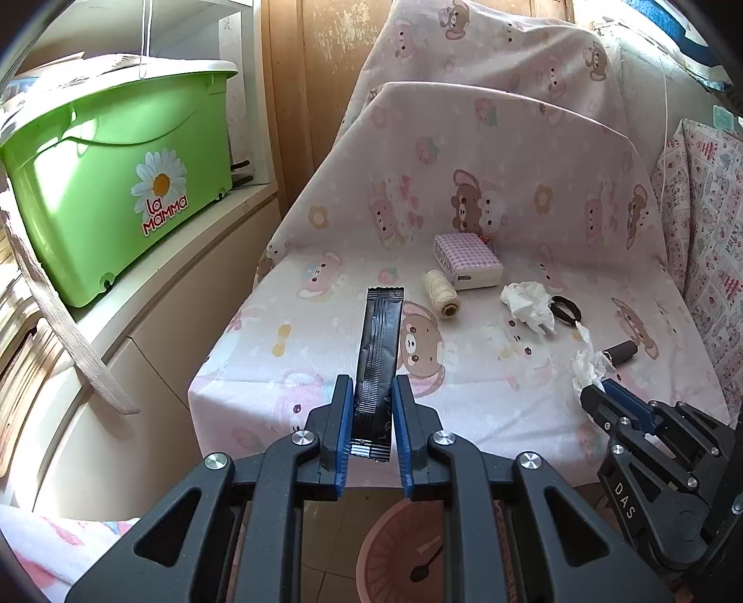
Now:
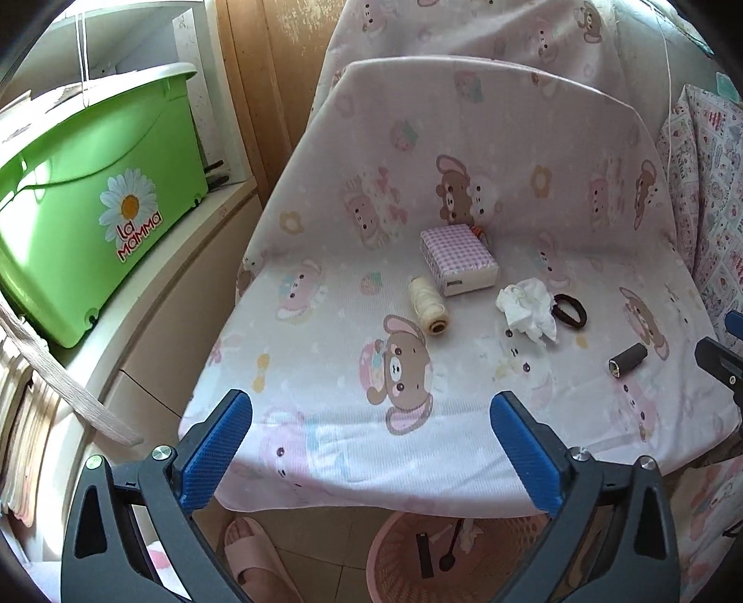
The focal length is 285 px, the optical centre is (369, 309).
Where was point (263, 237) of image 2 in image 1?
[289, 227]
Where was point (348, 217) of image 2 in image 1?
[370, 218]
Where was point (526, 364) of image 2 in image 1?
[527, 348]
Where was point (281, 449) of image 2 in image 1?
[298, 406]
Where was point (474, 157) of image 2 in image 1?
[486, 174]
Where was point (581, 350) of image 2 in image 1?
[576, 342]
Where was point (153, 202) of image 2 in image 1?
[182, 185]
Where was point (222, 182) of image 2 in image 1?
[245, 181]
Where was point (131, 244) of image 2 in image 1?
[156, 221]
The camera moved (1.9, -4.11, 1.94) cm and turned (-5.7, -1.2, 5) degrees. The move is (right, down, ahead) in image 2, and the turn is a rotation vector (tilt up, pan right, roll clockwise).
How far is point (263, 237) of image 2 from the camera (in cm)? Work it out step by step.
Same point in image 1: (289, 227)
Lens distortion: too large to triangulate
Estimated depth: about 28.8 cm
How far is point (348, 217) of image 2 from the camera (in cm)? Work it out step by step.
Same point in image 1: (370, 218)
Lens distortion: small
Without the rotation = (370, 218) rotated by (5.7, 1.2, -5) degrees = (367, 186)
Parallax in y = 186 - 217 = -31 px
Pixels from centre = 186 - 309 = -123 px
Depth = (focal length * move down - pixels from centre * move ahead) / parallax = (285 * (-4.11) - (-123) * 1.94) / (-31) = (-1171.35 - (-238.62)) / (-31) = -932.73 / (-31) = 30.1 cm
